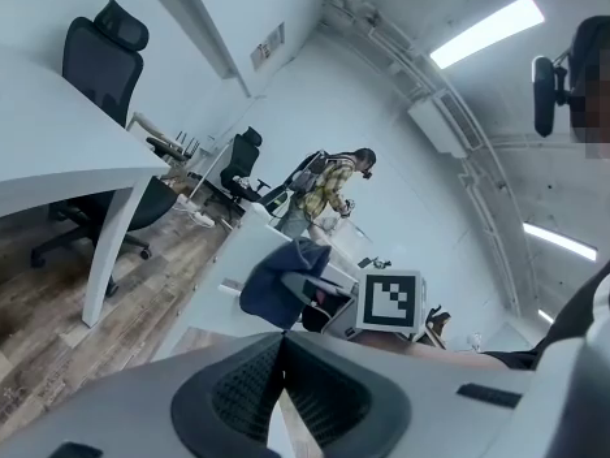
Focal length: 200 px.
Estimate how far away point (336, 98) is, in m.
2.300
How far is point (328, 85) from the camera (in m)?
2.242
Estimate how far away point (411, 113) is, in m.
2.155
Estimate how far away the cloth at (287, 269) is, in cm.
31.2
